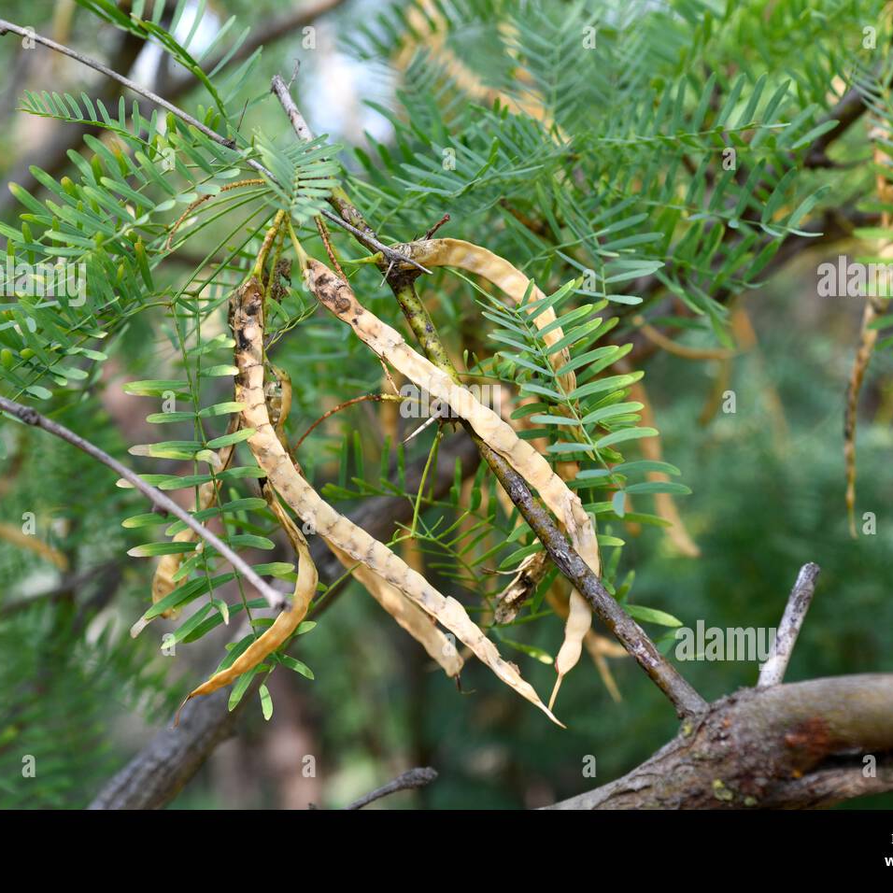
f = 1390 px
Input: The dried seed pod at pixel (337, 520) is how far from the camera?
A) 39.8 cm B) 78.1 cm
Output: A
Input: What depth does the camera see the thin twig at pixel (339, 193) at?
A) 120.7 cm B) 71.4 cm C) 24.9 cm D) 42.2 cm
Output: D
Input: distance from the thin twig at pixel (339, 193) to the spot at (6, 340)?
A) 6.8 cm B) 10.9 cm
Output: B
Input: Estimate depth: the spot at (754, 752).
A) 10.1 cm B) 38.9 cm C) 19.8 cm
Output: B
